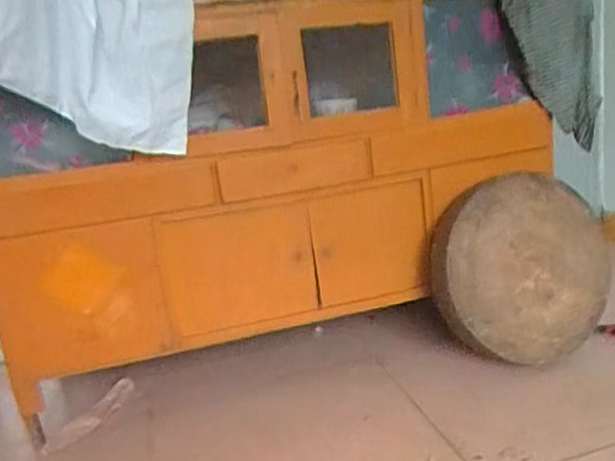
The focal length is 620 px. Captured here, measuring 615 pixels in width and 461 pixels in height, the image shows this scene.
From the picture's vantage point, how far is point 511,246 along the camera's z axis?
1457 mm

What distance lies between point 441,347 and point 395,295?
0.652 feet

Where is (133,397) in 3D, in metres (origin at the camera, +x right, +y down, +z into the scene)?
(-0.447, 0.430, 1.618)

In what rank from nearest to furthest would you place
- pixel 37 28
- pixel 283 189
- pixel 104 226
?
pixel 37 28, pixel 104 226, pixel 283 189

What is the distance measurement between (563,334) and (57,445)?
124.1 centimetres

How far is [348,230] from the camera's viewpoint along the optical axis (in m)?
1.51

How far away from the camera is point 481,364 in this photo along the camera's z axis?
1.53 m

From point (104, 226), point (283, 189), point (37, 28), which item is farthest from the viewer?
point (283, 189)

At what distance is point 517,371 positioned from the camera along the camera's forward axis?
147.8 cm

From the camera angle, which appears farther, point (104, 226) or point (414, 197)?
point (414, 197)

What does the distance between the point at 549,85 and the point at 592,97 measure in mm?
121

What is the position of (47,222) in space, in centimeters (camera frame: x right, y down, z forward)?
(-53.0, -1.6, 128.7)

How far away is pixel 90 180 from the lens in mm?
1289

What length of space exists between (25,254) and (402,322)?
0.95 m

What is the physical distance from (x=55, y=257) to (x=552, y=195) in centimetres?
114.2

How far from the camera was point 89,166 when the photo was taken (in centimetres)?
132.0

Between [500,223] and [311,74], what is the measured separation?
635 mm

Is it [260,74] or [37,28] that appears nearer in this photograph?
[37,28]

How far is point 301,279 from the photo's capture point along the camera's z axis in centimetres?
152.3

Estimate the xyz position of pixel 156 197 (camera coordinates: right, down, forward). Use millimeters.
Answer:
(-325, -72, 1352)

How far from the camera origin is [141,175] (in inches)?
51.90

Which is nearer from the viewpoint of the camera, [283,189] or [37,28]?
[37,28]

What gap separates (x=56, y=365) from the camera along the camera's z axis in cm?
134.8
